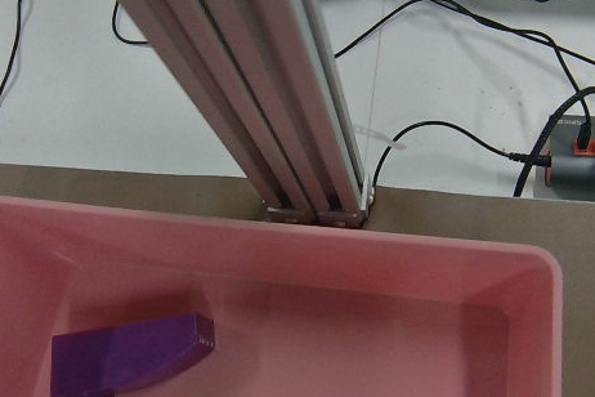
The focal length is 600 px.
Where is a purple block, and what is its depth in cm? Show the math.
Pixel: (98, 364)
Edges: (52, 386), (195, 362)
Span in pixels = sqrt((195 - 52)^2 + (386 - 362)^2) = 145 px
Physical span: about 8.5 cm
Depth = focal length * physical span / span in pixels = 600 * 8.5 / 145 = 35.2 cm
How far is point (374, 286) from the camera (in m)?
0.372
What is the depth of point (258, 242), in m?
0.324
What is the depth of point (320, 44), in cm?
23.3
